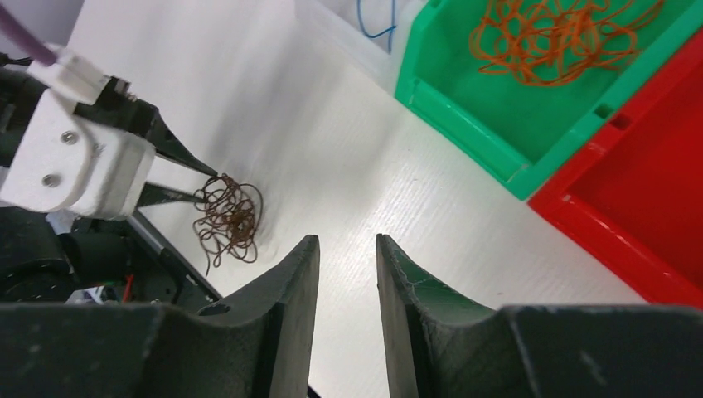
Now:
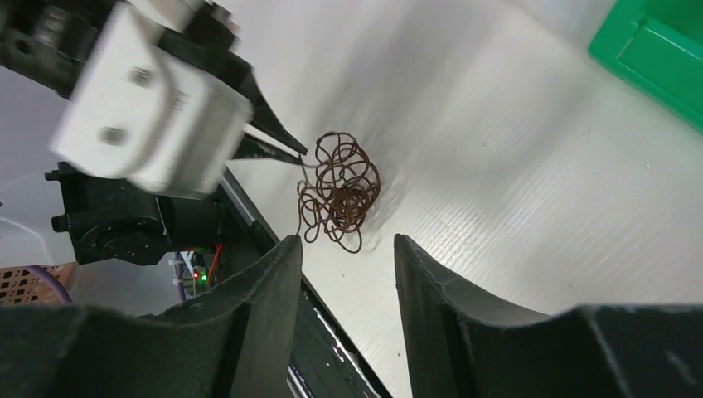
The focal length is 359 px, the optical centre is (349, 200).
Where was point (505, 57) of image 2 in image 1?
[349, 98]
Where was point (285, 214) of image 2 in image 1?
[190, 240]
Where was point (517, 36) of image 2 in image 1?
[355, 83]
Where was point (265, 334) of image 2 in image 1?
on the gripper
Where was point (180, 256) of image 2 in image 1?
[88, 295]
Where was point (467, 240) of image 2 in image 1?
[339, 238]
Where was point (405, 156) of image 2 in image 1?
[286, 178]
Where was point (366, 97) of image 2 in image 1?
[249, 132]
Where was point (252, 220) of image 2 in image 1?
[161, 248]
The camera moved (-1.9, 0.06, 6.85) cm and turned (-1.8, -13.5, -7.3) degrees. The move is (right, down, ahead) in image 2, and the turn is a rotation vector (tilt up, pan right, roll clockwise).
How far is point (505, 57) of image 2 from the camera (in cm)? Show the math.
In image 1: (349, 98)
Lens distortion: small
Corrected for the turn = (349, 98) rotated by (1.8, 13.5, 7.3) degrees = (450, 88)
Shift in x = 450 - 505 = -55 px
Pixels from centre = 450 - 349 = 101 px
Depth = (focal length * move right - pixels from centre * move ahead) / shift = (359 * (-1.9) - 101 * 6.85) / (-55) = (-682.1 - 691.85) / (-55) = -1373.95 / (-55) = 25.0 cm
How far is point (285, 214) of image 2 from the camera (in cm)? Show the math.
In image 1: (190, 240)
Lens distortion: small
Corrected for the turn = (190, 240) rotated by (1.8, 13.5, 7.3) degrees = (280, 212)
Shift in x = 280 - 285 = -5 px, too small to triangulate
Depth by eye: about 35.3 cm
